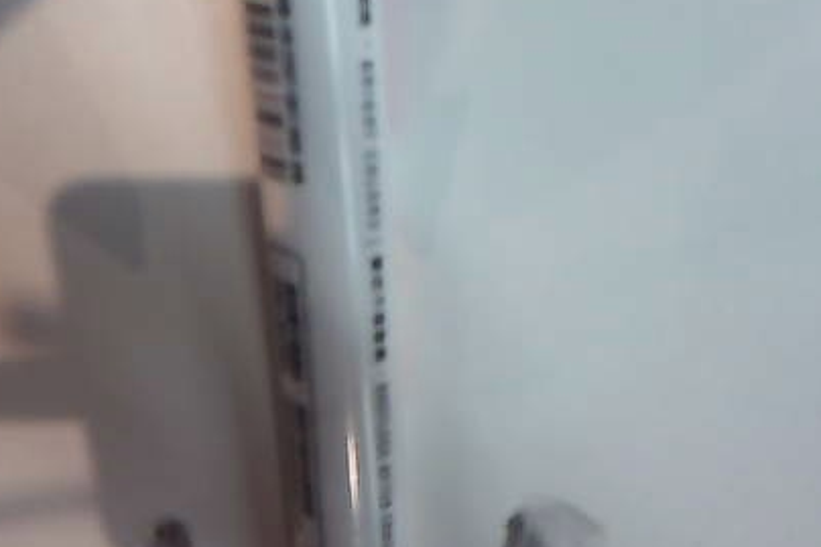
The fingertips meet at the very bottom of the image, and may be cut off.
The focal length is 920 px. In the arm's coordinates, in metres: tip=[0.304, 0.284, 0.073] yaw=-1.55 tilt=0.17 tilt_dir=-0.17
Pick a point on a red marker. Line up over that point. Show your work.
Red marker: pixel (326, 190)
Where the gripper would land: (364, 381)
Offset right in the image ≈ -0.004 m
Offset up in the image ≈ 0.026 m
Image right, in the arm's axes = (cos(yaw), sin(yaw)) = (cos(-1.55), sin(-1.55)) = (0.021, -1.000)
Image up, in the arm's axes = (-sin(yaw), cos(yaw)) = (1.000, 0.021)
Move = offset right × image right + offset up × image up = -0.004 × (0.021, -1.000) + 0.026 × (1.000, 0.021) = (0.026, 0.005) m
Goal = tip + move = (0.304, 0.284) + (0.026, 0.005) = (0.330, 0.289) m
Length of the move = √(0.026² + 0.005²) = 0.026 m
Lined up before the move (within 0.02 m)? 0.026 ≥ 0.02, so no
